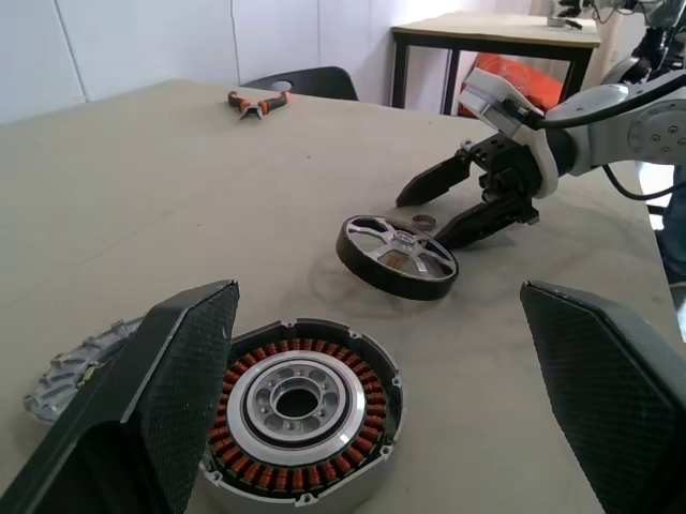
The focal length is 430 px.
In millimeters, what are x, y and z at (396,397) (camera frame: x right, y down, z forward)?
(21, 55, 172)

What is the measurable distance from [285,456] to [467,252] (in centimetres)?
20.7

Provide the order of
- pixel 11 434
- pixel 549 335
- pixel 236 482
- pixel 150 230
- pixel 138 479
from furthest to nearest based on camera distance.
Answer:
pixel 150 230 → pixel 11 434 → pixel 236 482 → pixel 549 335 → pixel 138 479

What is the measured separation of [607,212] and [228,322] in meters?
0.368

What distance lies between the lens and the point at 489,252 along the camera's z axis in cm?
30.3

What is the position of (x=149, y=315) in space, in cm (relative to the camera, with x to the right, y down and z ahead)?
(-3.4, 0.9, 7.3)

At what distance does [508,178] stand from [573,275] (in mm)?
79

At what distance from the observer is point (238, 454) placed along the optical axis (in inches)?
5.63

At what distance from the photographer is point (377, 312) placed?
0.247 meters

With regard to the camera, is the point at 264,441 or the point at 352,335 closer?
the point at 264,441

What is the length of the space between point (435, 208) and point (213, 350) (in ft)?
0.988

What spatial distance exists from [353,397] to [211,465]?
56 millimetres

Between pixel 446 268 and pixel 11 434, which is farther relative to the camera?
pixel 446 268

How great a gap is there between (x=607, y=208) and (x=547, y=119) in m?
0.139

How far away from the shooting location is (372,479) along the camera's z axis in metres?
0.152

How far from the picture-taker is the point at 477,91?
26.7 centimetres

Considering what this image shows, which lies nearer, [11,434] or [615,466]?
[615,466]

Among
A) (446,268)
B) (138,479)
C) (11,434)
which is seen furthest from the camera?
(446,268)

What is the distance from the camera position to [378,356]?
186 mm

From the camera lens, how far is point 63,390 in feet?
0.558

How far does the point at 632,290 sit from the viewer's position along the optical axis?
0.876 feet

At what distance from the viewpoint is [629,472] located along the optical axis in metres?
0.064

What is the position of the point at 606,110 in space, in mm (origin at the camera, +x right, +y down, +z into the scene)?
(170, -99, 272)
